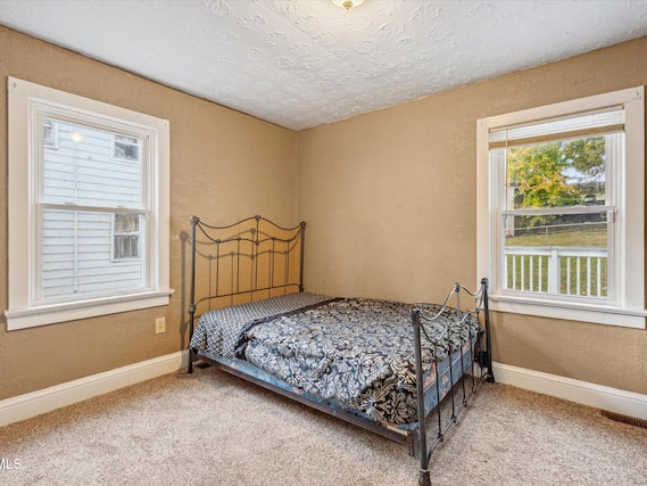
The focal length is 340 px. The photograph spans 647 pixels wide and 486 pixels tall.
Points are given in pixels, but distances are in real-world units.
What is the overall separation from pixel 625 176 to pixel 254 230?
292 cm

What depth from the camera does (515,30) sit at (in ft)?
6.45

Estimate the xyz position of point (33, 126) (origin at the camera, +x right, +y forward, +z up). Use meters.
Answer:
(-1.80, 2.11, 0.72)

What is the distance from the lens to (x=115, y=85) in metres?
2.44

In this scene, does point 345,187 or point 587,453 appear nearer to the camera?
point 587,453

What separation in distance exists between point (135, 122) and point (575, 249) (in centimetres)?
330

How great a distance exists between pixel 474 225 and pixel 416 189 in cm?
58

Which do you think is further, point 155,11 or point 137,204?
point 137,204

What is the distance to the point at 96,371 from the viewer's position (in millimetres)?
2370

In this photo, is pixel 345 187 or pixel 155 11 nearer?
pixel 155 11

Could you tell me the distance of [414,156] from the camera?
295 centimetres

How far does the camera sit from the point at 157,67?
95.4 inches

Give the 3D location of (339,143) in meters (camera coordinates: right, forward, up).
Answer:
(0.16, 3.46, 1.01)

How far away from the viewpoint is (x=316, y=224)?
3.68 m

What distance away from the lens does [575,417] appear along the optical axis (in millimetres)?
2053

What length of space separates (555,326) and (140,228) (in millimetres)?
3122

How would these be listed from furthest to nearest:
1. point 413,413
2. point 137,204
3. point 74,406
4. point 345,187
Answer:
point 345,187, point 137,204, point 74,406, point 413,413

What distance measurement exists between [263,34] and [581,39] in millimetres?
1926

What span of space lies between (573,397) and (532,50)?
229 cm

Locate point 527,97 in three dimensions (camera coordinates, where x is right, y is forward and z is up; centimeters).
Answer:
(146, 242, 104)

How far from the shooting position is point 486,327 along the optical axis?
2.55m

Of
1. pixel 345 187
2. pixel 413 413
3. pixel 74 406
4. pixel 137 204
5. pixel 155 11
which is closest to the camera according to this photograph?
pixel 413 413

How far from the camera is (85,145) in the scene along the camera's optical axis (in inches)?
93.2
